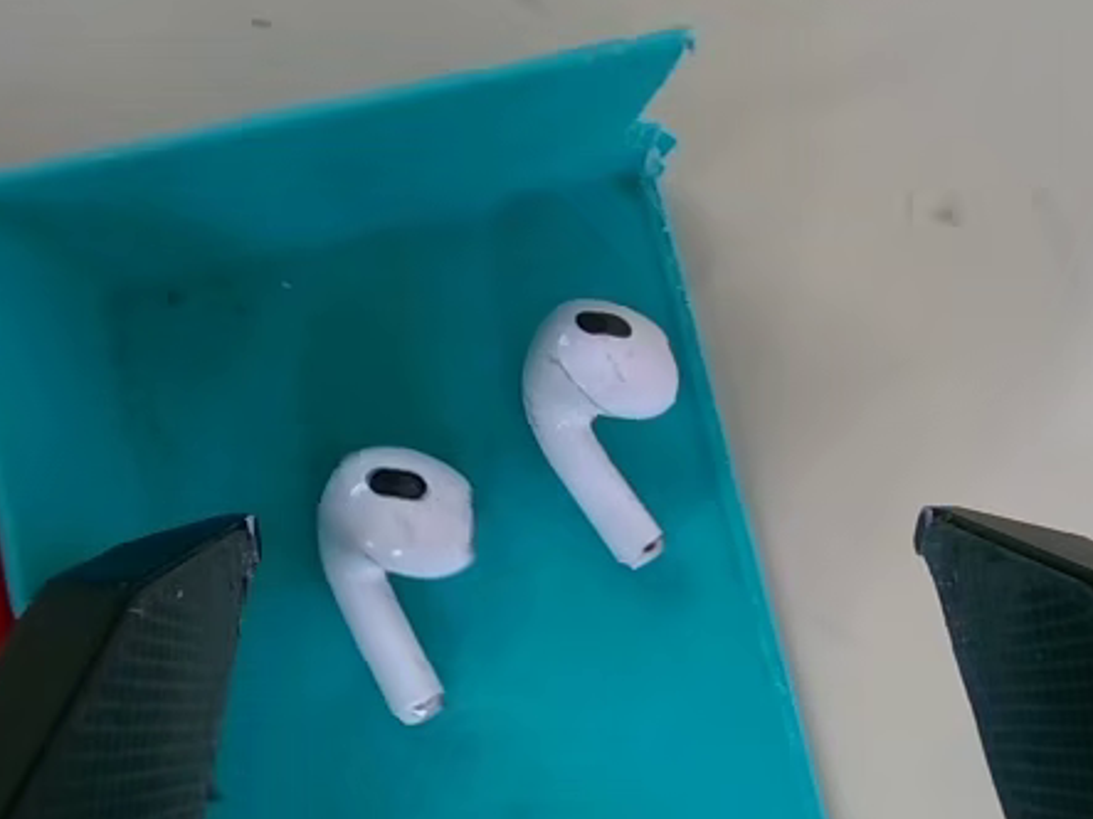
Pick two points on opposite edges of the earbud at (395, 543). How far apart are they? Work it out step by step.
Physical span ≈ 3.9 cm
Opposite edges: (395, 450), (395, 716)
Apparent span = 716 - 450 = 266 px
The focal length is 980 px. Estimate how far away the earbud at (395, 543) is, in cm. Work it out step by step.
Distance = focal length × physical span / apparent span = 980 × 3.9 / 266 = 14.4 cm
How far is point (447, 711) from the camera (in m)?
0.149
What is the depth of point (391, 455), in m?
0.141
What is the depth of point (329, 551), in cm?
14.0
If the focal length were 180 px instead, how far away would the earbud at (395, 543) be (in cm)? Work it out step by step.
Distance = focal length × physical span / apparent span = 180 × 3.9 / 266 = 2.6 cm
